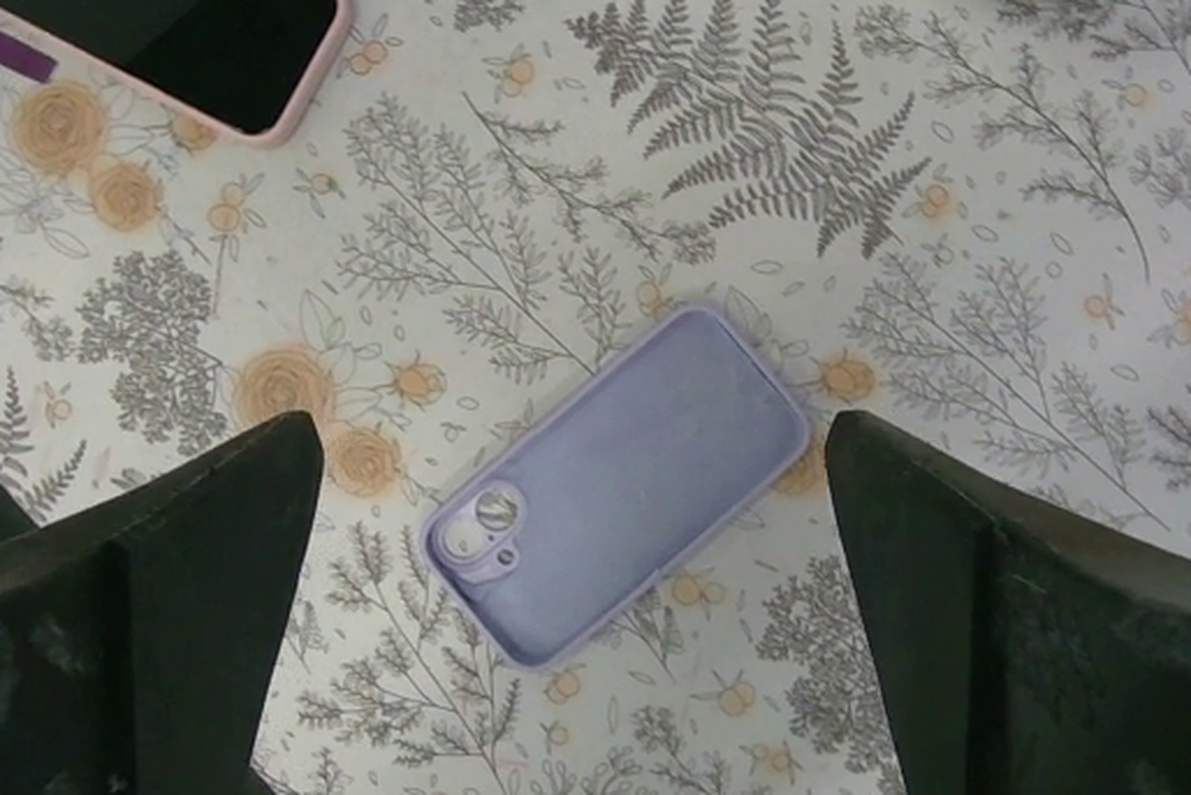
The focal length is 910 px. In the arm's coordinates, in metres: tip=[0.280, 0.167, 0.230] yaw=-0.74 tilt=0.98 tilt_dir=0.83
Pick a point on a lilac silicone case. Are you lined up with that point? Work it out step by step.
Lilac silicone case: at (668, 443)
Where the gripper would land, going straight down: (568, 428)
Offset right in the picture ≈ 0.039 m
Offset up in the picture ≈ -0.006 m
Picture right, in the arm's axes = (cos(yaw), sin(yaw)) = (cos(-0.74), sin(-0.74)) = (0.738, -0.674)
Picture up, in the arm's axes = (-sin(yaw), cos(yaw)) = (0.674, 0.738)
Move = offset right · picture right + offset up · picture up = 0.039 · (0.738, -0.674) + (-0.006) · (0.674, 0.738) = (0.025, -0.031) m
New position = tip + move = (0.280, 0.167) + (0.025, -0.031) = (0.305, 0.136) m
Distance to move = √(0.025² + (-0.031)²) = 0.040 m
Lined up (within 0.02 m)? 0.040 ≥ 0.02, so no
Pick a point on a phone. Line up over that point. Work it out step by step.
Phone: at (225, 31)
Where the gripper would land, going straight down: (568, 428)
Offset right in the picture ≈ -0.136 m
Offset up in the picture ≈ 0.158 m
Picture right, in the arm's axes = (cos(yaw), sin(yaw)) = (cos(-0.74), sin(-0.74)) = (0.738, -0.674)
Picture up, in the arm's axes = (-sin(yaw), cos(yaw)) = (0.674, 0.738)
Move = offset right · picture right + offset up · picture up = -0.136 · (0.738, -0.674) + 0.158 · (0.674, 0.738) = (0.006, 0.208) m
New position = tip + move = (0.280, 0.167) + (0.006, 0.208) = (0.286, 0.375) m
Distance to move = √(0.006² + 0.208²) = 0.208 m
Already lined up (within 0.02 m)? 0.208 ≥ 0.02, so no
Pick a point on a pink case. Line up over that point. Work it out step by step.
Pink case: at (332, 42)
Where the gripper would land, going straight down: (568, 428)
Offset right in the picture ≈ -0.095 m
Offset up in the picture ≈ 0.154 m
Picture right, in the arm's axes = (cos(yaw), sin(yaw)) = (cos(-0.74), sin(-0.74)) = (0.738, -0.674)
Picture up, in the arm's axes = (-sin(yaw), cos(yaw)) = (0.674, 0.738)
Move = offset right · picture right + offset up · picture up = -0.095 · (0.738, -0.674) + 0.154 · (0.674, 0.738) = (0.034, 0.178) m
New position = tip + move = (0.280, 0.167) + (0.034, 0.178) = (0.314, 0.345) m
Distance to move = √(0.034² + 0.178²) = 0.181 m
Already lined up (within 0.02 m)? 0.181 ≥ 0.02, so no
